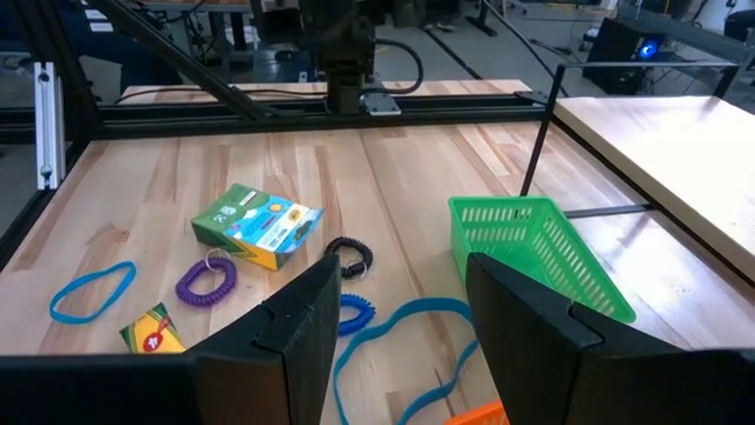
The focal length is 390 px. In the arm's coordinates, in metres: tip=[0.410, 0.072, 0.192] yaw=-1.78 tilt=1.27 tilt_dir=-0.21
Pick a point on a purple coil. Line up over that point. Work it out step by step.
Purple coil: pixel (203, 300)
Where the gripper would land: below the image
Error right in the image ≈ -0.159 m
Error up in the image ≈ 0.139 m
Image right, in the arm's axes = (cos(yaw), sin(yaw)) = (cos(-1.78), sin(-1.78)) = (-0.208, -0.978)
Image up, in the arm's axes = (-sin(yaw), cos(yaw)) = (0.978, -0.208)
Move = error right * image right + error up * image up = -0.159 * (-0.208, -0.978) + 0.139 * (0.978, -0.208) = (0.169, 0.127) m
Target = tip + move = (0.410, 0.072) + (0.169, 0.127) = (0.579, 0.199) m
Distance to move = sqrt(0.169^2 + 0.127^2) = 0.211 m
Lined up before the move (within 0.02 m)? 0.211 >= 0.02, so no
